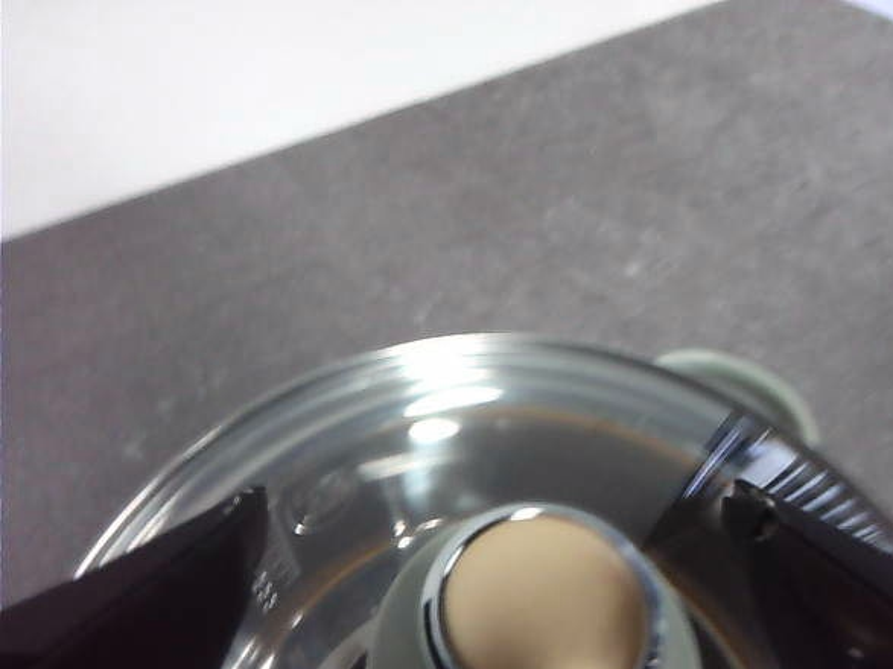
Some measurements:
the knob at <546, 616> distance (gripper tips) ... 2.3 cm.
